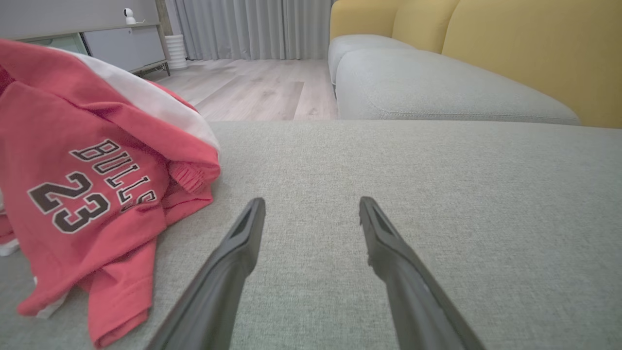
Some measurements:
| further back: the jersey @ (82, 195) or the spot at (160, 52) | the spot at (160, 52) |
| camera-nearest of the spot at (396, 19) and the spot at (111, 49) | the spot at (111, 49) |
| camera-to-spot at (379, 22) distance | 2.34 m |
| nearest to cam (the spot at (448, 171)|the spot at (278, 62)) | the spot at (448, 171) |
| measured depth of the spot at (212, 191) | 0.23 m |
